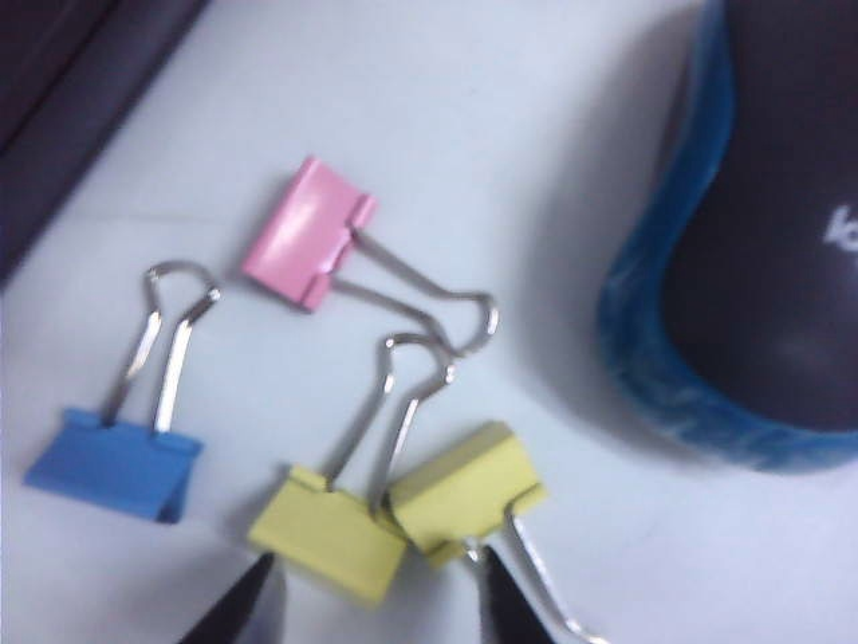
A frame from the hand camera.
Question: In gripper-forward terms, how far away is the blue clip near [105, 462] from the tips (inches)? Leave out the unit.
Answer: 0.8

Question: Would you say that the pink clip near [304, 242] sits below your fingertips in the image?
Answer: no

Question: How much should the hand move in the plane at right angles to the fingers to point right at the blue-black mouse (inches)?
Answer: right by 2.0 / up by 1.5

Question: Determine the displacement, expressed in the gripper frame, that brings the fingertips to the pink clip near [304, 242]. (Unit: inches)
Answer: left by 0.7 / up by 1.4 / forward by 1.7

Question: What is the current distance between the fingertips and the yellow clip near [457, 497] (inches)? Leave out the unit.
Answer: 0.8

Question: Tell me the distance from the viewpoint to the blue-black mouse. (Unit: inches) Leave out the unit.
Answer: 3.6

